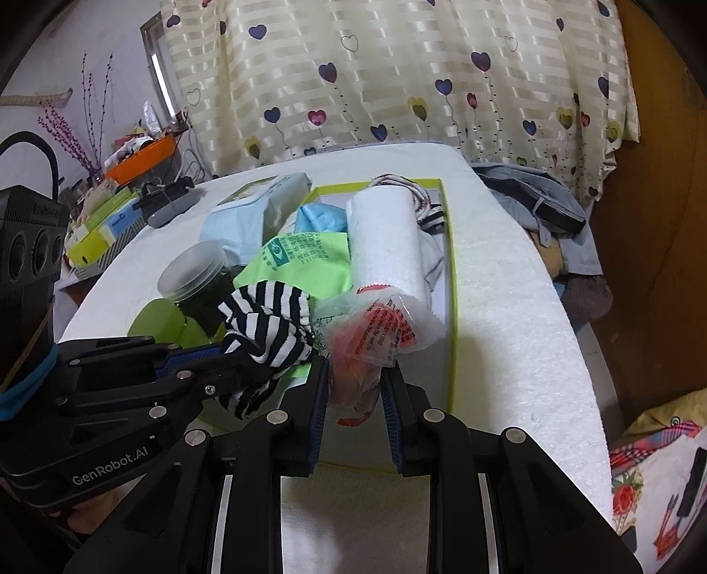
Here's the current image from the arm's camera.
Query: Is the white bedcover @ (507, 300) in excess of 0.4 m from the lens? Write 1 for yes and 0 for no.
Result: 0
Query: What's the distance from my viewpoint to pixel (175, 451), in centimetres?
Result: 5.6 cm.
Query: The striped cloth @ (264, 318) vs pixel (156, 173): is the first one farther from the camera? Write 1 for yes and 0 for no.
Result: 0
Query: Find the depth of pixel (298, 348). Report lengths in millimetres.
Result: 129 mm.
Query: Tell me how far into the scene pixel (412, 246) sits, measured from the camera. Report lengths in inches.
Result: 5.7 in.
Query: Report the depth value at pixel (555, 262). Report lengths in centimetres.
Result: 47.8 cm.
